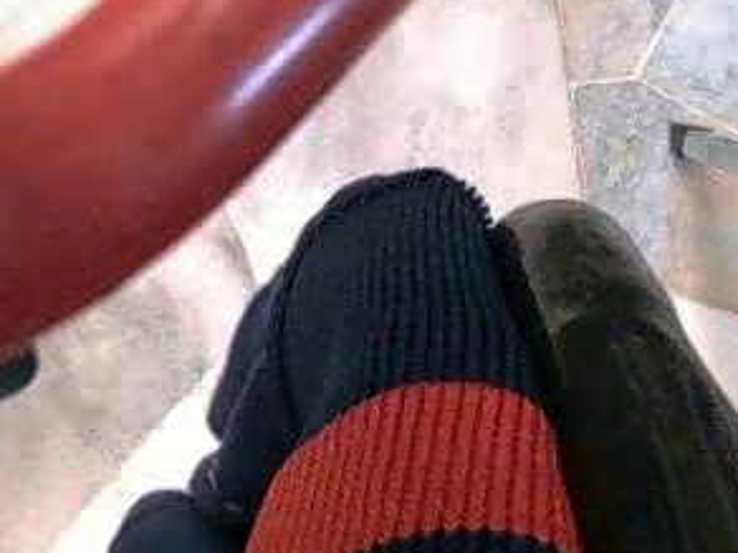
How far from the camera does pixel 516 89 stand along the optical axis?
0.802 m

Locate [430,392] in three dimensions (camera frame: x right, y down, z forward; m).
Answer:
(0.004, 0.007, 0.065)

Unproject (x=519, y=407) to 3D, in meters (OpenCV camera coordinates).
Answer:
(0.009, 0.008, 0.065)

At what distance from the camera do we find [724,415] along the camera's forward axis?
70mm

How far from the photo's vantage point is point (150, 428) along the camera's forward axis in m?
0.691

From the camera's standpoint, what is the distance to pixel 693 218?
0.782 m

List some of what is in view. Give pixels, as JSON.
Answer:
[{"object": "red hanger", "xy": [175, 34]}]

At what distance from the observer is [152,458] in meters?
0.685

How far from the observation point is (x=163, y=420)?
694 millimetres

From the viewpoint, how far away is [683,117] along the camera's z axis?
0.809 metres

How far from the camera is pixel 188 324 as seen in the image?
717mm

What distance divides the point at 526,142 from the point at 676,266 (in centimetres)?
14.3
